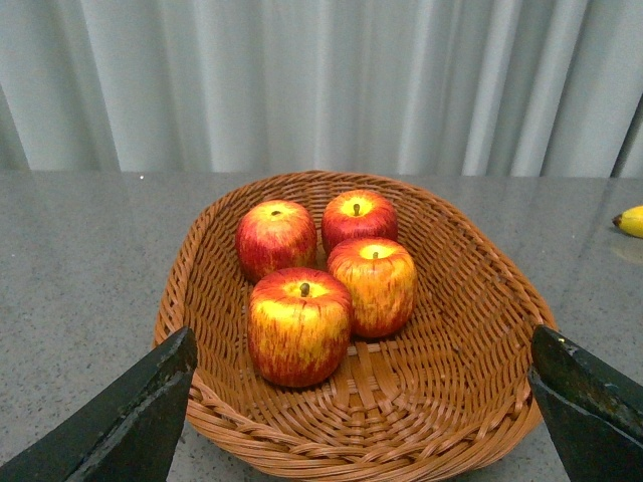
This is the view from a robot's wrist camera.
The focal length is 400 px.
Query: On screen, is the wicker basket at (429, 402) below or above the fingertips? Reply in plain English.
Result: The wicker basket at (429, 402) appears below the fingertips in the image.
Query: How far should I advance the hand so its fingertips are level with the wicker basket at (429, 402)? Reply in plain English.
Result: Looking down the gripper's axis, the fingertips are behind the wicker basket by 88 millimetres.
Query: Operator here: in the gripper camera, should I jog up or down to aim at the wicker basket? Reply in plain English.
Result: In the wrist camera frame, the gripper points at the wicker basket by going down.
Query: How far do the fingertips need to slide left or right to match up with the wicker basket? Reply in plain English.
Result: To line the gripper up with the wicker basket, it needs to move 58 millimetres right.
